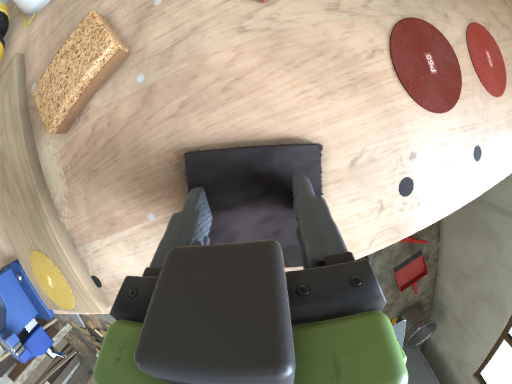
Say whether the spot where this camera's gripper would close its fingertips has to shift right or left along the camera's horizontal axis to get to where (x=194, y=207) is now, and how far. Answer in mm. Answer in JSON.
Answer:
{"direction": "left", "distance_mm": 33}

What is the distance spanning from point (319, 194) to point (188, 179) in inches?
3.88

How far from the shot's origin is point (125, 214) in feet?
0.61

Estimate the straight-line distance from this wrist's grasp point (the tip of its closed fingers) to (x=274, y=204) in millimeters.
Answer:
19

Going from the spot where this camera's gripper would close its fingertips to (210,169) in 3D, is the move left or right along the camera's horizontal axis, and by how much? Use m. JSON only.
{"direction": "left", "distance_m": 0.029}

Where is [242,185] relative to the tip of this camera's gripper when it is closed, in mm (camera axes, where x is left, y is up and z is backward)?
(6, 9, -2)

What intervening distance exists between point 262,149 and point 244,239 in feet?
0.23

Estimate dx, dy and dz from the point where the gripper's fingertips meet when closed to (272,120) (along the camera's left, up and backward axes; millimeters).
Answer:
(-17, 59, -3)

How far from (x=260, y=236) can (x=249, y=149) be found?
2.64 inches

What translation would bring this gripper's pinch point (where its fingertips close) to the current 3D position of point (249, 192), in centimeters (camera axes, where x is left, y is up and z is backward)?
(0.0, 0.4, -0.3)

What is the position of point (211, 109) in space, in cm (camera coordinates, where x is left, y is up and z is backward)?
(3.4, 6.4, -16.0)

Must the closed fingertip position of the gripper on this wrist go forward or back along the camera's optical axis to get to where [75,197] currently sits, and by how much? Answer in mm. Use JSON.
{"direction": "forward", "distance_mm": 25}

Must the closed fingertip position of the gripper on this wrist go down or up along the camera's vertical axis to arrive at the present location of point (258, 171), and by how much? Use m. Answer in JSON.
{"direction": "up", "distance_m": 0.019}

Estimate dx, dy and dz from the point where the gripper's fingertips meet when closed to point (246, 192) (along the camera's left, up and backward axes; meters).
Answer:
(0.003, 0.004, -0.003)

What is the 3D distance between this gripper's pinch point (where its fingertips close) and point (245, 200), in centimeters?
0.6

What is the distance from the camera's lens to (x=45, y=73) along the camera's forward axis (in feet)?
0.40

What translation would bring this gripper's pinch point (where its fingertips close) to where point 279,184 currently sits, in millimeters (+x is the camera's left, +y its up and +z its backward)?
(-21, 10, -1)

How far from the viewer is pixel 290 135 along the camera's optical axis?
0.16 m

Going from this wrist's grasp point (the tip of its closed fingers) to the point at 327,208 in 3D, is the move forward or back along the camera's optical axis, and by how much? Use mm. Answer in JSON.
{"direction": "back", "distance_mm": 45}

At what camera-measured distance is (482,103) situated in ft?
0.46
